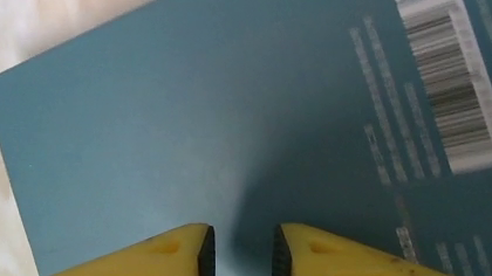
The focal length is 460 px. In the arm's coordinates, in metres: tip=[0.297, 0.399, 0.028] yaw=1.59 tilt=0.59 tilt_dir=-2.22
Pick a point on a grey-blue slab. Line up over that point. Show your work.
Grey-blue slab: at (216, 105)
Where the gripper would land: (270, 225)
Gap right in the picture ≈ -0.014 m
Gap up in the picture ≈ 0.026 m
Picture right, in the arm's axes = (cos(yaw), sin(yaw)) = (cos(1.59), sin(1.59)) = (-0.019, 1.000)
Picture up, in the arm's axes = (-sin(yaw), cos(yaw)) = (-1.000, -0.019)
Move = gap right × picture right + gap up × picture up = -0.014 × (-0.019, 1.000) + 0.026 × (-1.000, -0.019) = (-0.026, -0.014) m
Goal = tip + move = (0.297, 0.399) + (-0.026, -0.014) = (0.271, 0.385) m
Distance to move = √((-0.026)² + (-0.014)²) = 0.030 m
Lined up already (within 0.02 m)? 0.030 ≥ 0.02, so no
